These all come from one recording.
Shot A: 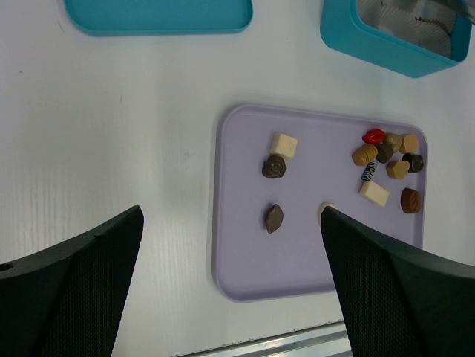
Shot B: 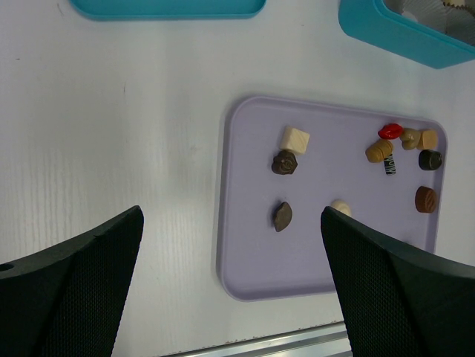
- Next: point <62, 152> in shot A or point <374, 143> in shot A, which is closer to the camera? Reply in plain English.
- Point <62, 152> in shot A, I think.
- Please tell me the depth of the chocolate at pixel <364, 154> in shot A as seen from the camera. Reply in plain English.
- Roughly 368 millimetres.
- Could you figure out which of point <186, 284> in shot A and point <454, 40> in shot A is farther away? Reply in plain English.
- point <454, 40> in shot A
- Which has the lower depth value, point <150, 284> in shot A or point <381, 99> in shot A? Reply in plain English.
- Point <150, 284> in shot A is the nearer one.
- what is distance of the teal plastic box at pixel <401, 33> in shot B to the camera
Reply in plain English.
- 314 millimetres.
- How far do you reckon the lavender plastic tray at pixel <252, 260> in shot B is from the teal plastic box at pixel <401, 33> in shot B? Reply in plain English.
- Looks like 297 millimetres.
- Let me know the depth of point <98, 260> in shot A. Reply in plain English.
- Maybe 101 millimetres.
